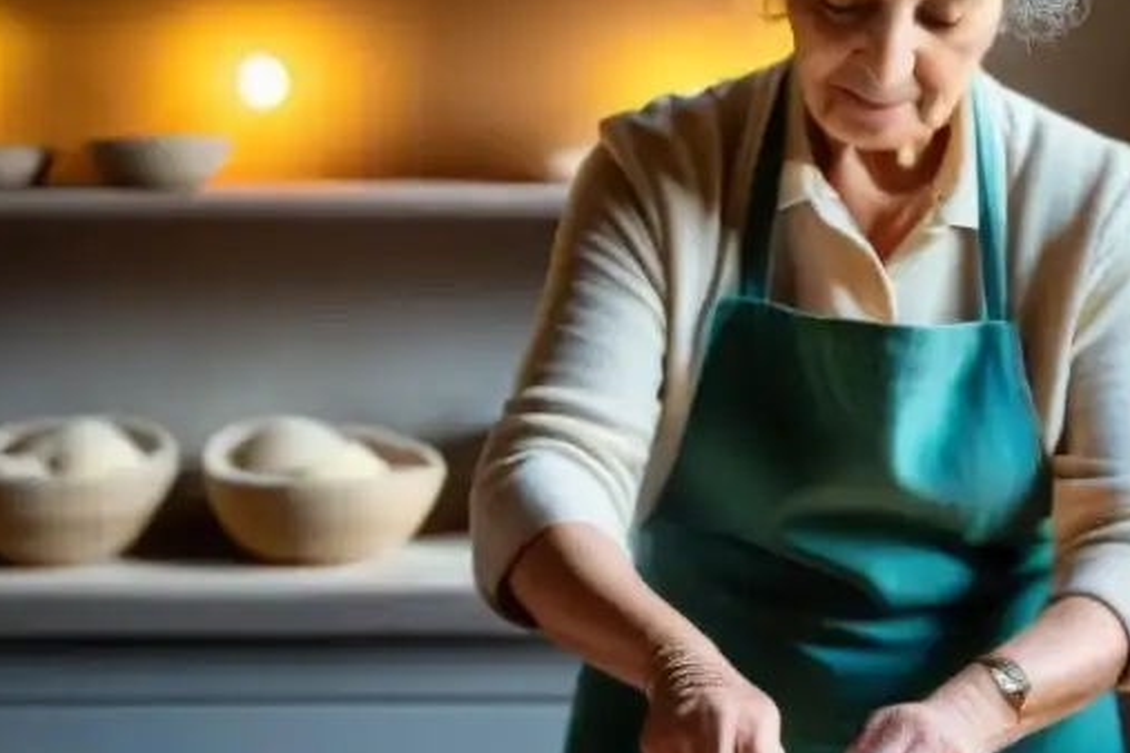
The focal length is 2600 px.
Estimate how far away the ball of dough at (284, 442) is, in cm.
349.8
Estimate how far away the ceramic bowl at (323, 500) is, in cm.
334.8
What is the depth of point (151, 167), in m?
3.40
